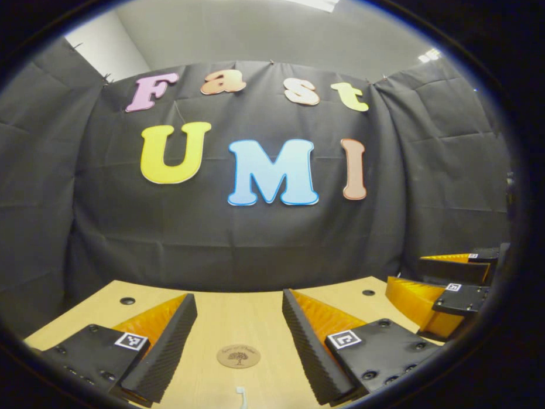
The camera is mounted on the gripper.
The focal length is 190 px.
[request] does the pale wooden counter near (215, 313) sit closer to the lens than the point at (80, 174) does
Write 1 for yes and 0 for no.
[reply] 1
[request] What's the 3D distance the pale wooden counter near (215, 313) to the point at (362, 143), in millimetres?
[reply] 1178 mm
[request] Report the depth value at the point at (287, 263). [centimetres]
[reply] 85.1 cm
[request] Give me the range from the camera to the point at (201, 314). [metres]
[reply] 0.451 m
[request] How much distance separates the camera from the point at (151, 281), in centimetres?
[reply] 69.6 cm
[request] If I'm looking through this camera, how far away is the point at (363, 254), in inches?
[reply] 35.4 in
